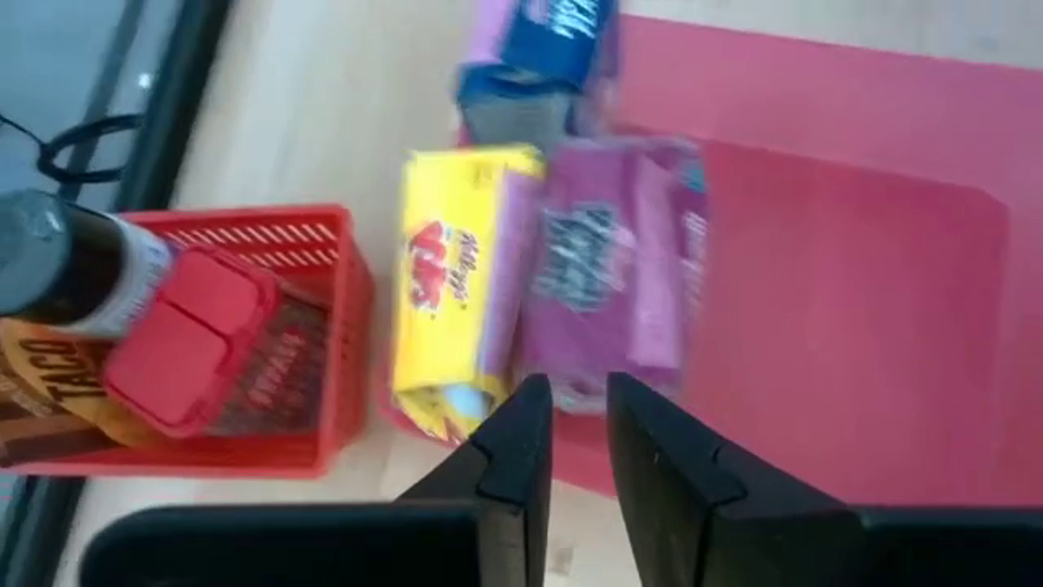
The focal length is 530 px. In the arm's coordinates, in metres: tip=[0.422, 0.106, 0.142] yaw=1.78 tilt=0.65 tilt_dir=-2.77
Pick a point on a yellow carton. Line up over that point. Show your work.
Yellow carton: at (457, 278)
Where the gripper would land: (578, 401)
Gap right in the image ≈ -0.028 m
Gap up in the image ≈ 0.029 m
Image right, in the arm's axes = (cos(yaw), sin(yaw)) = (cos(1.78), sin(1.78)) = (-0.208, 0.978)
Image up, in the arm's axes = (-sin(yaw), cos(yaw)) = (-0.978, -0.208)
Move = gap right × image right + gap up × image up = -0.028 × (-0.208, 0.978) + 0.029 × (-0.978, -0.208) = (-0.023, -0.033) m
Target = tip + move = (0.422, 0.106) + (-0.023, -0.033) = (0.399, 0.073) m
Distance to move = √((-0.023)² + (-0.033)²) = 0.040 m
Lined up already (within 0.02 m)? 0.040 ≥ 0.02, so no
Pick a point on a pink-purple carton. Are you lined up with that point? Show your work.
Pink-purple carton: at (620, 261)
Where the gripper would land: (578, 401)
Gap right in the image ≈ 0.013 m
Gap up in the image ≈ 0.035 m
Image right, in the arm's axes = (cos(yaw), sin(yaw)) = (cos(1.78), sin(1.78)) = (-0.208, 0.978)
Image up, in the arm's axes = (-sin(yaw), cos(yaw)) = (-0.978, -0.208)
Move = gap right × image right + gap up × image up = 0.013 × (-0.208, 0.978) + 0.035 × (-0.978, -0.208) = (-0.037, 0.005) m
Target = tip + move = (0.422, 0.106) + (-0.037, 0.005) = (0.385, 0.111) m
Distance to move = √((-0.037)² + 0.005²) = 0.037 m
Lined up (within 0.02 m)? 0.037 ≥ 0.02, so no
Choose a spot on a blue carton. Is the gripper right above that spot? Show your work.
Blue carton: at (538, 66)
Where the gripper would land: (578, 401)
Gap right in the image ≈ -0.008 m
Gap up in the image ≈ 0.090 m
Image right, in the arm's axes = (cos(yaw), sin(yaw)) = (cos(1.78), sin(1.78)) = (-0.208, 0.978)
Image up, in the arm's axes = (-sin(yaw), cos(yaw)) = (-0.978, -0.208)
Move = gap right × image right + gap up × image up = -0.008 × (-0.208, 0.978) + 0.090 × (-0.978, -0.208) = (-0.086, -0.027) m
Target = tip + move = (0.422, 0.106) + (-0.086, -0.027) = (0.336, 0.079) m
Distance to move = √((-0.086)² + (-0.027)²) = 0.090 m
Lined up (within 0.02 m)? 0.090 ≥ 0.02, so no
